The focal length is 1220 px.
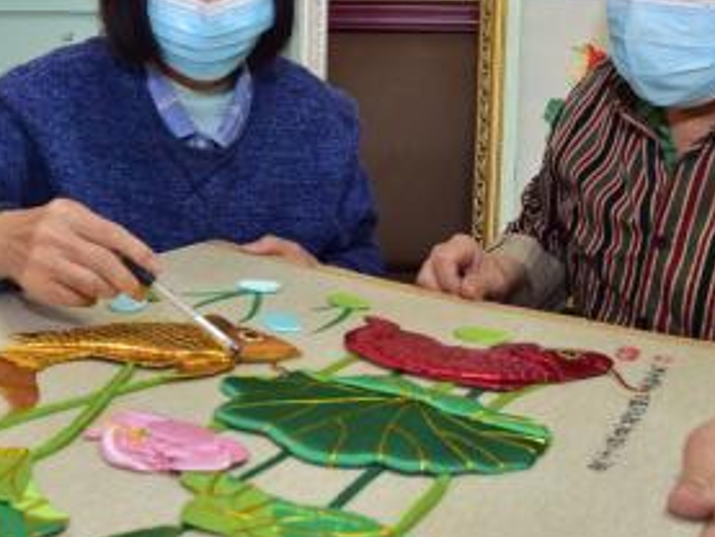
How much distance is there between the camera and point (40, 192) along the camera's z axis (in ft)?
4.48

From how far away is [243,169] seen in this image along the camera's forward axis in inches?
54.8

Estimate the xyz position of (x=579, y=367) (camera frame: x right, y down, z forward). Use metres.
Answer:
(0.17, 0.07, 0.93)

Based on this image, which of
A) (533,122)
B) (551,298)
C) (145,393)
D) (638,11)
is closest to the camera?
(145,393)

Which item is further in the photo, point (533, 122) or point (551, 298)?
point (533, 122)

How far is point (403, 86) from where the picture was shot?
207 cm

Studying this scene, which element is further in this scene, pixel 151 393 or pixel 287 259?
pixel 287 259

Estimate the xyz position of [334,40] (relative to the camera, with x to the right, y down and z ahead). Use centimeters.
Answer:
(-4, -38, 204)

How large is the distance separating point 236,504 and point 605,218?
2.37ft

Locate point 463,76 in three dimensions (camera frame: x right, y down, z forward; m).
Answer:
(0.18, -0.32, 2.06)

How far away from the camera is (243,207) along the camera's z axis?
139 centimetres

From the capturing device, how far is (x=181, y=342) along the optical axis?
3.10 ft

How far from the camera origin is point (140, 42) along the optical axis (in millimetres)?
1315

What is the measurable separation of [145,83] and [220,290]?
381 mm

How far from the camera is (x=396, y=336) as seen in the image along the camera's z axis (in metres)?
0.98

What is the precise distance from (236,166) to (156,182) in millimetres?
94

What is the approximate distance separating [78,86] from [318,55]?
58 cm

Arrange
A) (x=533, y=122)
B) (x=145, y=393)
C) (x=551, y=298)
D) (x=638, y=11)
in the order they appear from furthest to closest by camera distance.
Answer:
(x=533, y=122), (x=551, y=298), (x=638, y=11), (x=145, y=393)

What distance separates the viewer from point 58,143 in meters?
1.32

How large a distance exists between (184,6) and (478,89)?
82cm

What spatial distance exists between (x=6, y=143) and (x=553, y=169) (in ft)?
2.01

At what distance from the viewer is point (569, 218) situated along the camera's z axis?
138 cm
